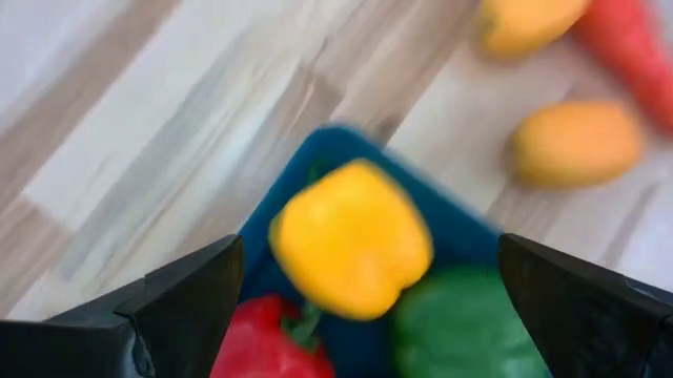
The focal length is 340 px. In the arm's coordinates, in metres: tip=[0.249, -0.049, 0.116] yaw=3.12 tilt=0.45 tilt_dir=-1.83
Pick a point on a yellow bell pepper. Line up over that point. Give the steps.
Yellow bell pepper: at (352, 240)
Where the gripper would land: (348, 242)
Error right in the picture ≈ 0.002 m
Error up in the picture ≈ 0.000 m
Picture right, in the arm's axes = (cos(yaw), sin(yaw)) = (cos(3.12), sin(3.12)) = (-1.000, 0.022)
Picture up, in the arm's axes = (-sin(yaw), cos(yaw)) = (-0.022, -1.000)
Move = error right × picture right + error up × picture up = 0.002 × (-1.000, 0.022) + 0.000 × (-0.022, -1.000) = (-0.002, 0.000) m
Goal = tip + move = (0.249, -0.049) + (-0.002, 0.000) = (0.247, -0.049) m
Length of the move = √((-0.002)² + 0.000²) = 0.002 m
Lined up before the move (within 0.02 m)? 0.002 < 0.02, so yes
